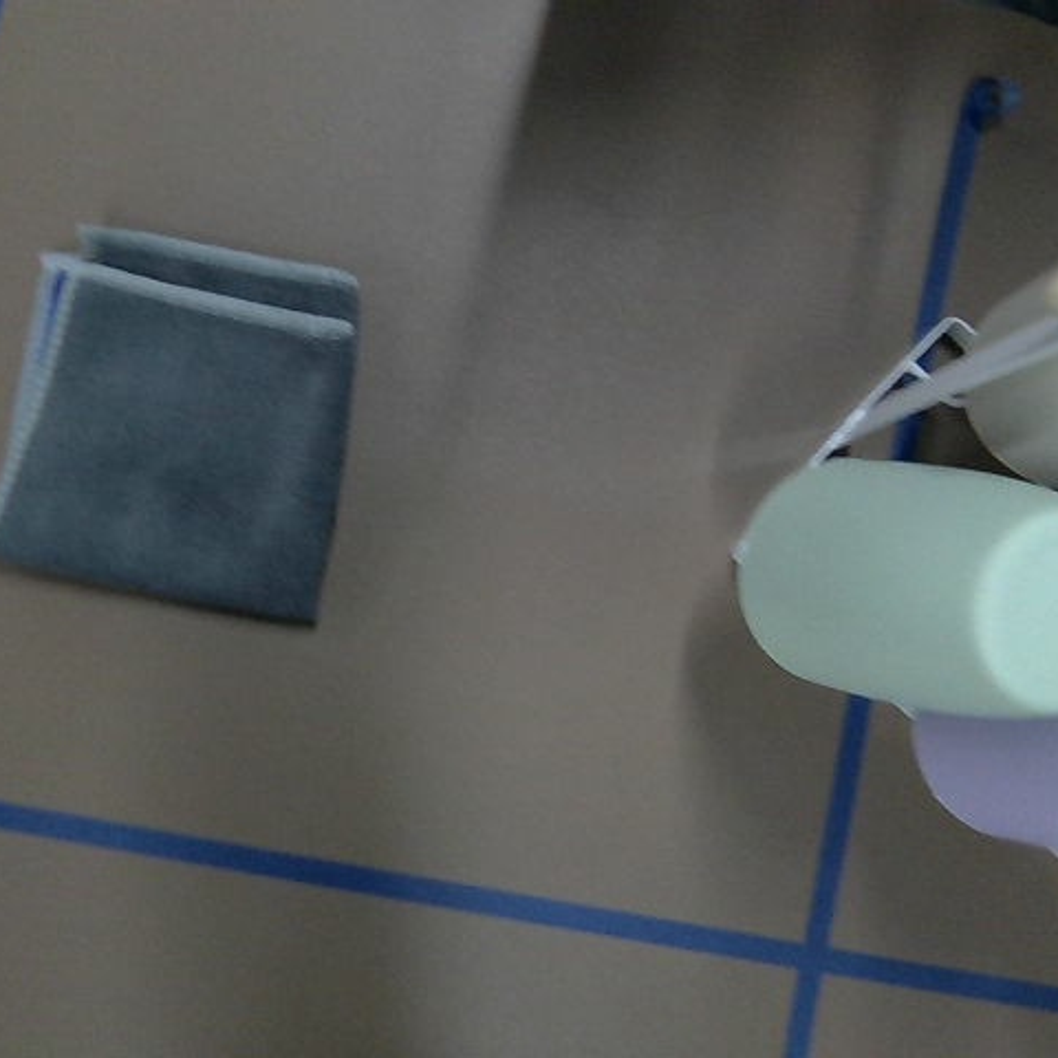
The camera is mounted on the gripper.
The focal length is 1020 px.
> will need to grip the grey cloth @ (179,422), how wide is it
13 centimetres
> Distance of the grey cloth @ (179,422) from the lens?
39 centimetres
